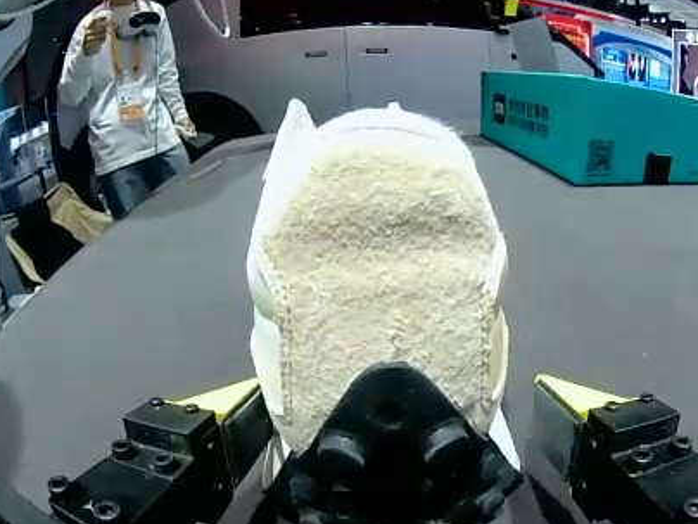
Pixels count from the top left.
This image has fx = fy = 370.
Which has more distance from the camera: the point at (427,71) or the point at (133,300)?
point at (427,71)
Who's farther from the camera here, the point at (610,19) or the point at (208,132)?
point at (610,19)
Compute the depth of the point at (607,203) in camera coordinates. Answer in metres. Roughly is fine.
0.3
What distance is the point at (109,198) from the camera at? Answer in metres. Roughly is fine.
1.1
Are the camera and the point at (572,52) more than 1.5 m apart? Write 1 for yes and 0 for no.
1
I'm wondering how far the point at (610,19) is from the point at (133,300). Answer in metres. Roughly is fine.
5.8
